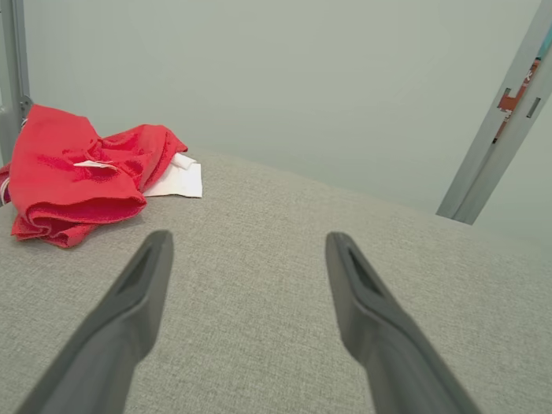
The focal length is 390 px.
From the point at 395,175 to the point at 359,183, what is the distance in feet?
0.23

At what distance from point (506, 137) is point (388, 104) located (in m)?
0.21

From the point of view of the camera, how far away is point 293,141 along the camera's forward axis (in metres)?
0.81

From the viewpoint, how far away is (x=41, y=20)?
31.19 inches

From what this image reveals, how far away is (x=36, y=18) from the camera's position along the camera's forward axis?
793mm

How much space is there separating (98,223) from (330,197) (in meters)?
0.26

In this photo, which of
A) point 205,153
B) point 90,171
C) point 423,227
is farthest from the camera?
point 205,153

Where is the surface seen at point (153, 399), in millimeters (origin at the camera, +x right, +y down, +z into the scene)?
(-68, 107, 203)

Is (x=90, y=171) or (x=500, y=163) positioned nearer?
(x=90, y=171)

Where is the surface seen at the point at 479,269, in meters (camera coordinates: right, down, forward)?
(0.196, 0.061, 0.387)

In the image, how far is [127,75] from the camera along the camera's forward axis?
0.81 metres

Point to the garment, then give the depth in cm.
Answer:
(81,176), 32.8 cm

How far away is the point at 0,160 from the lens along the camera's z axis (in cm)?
81.6

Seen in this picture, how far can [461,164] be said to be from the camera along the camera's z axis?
0.76m

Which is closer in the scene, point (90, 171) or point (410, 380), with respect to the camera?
point (410, 380)

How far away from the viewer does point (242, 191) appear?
0.42 m

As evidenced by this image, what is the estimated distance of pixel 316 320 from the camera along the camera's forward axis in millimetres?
276

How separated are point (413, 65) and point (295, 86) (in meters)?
0.21
